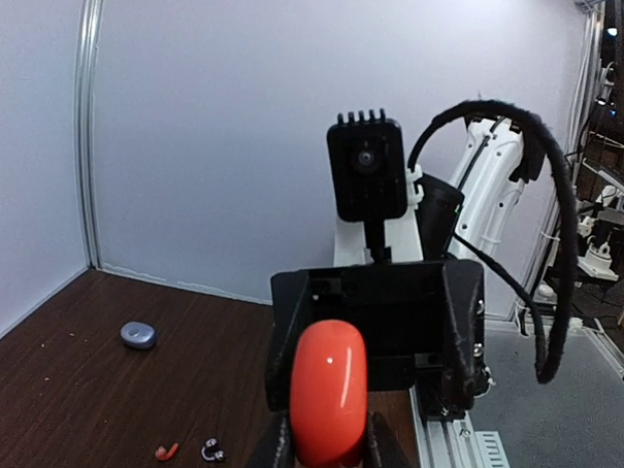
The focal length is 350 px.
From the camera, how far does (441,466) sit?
0.346 m

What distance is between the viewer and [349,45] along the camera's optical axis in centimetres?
55.0

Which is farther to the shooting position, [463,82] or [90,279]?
[90,279]

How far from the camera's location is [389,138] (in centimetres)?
15.5

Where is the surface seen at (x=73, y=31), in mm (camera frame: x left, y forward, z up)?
(510, 538, 436)

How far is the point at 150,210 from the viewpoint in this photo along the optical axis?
702 mm

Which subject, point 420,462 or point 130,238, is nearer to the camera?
point 420,462

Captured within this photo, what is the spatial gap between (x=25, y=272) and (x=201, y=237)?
389mm

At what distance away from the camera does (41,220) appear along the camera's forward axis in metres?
0.568

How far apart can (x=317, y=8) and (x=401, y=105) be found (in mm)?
235

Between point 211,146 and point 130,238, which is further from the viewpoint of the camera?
point 130,238

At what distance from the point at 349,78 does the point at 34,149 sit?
2.030ft

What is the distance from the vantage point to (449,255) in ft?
0.971

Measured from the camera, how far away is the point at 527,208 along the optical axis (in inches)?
23.64

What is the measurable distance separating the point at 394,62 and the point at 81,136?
66.6 cm

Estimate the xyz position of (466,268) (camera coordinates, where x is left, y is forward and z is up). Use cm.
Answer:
(-7.1, 14.8, -1.5)

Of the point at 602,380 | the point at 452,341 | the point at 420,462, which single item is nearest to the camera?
the point at 452,341

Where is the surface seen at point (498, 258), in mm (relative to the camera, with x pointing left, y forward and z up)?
(-385, 644, -47)

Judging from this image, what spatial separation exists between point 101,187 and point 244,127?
1.244 feet

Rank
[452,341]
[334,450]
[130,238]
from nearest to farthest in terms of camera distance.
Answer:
[334,450], [452,341], [130,238]

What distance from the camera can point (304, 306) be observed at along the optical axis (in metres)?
0.154

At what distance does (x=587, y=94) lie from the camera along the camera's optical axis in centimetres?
48.9

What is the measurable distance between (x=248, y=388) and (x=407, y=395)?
0.239 meters
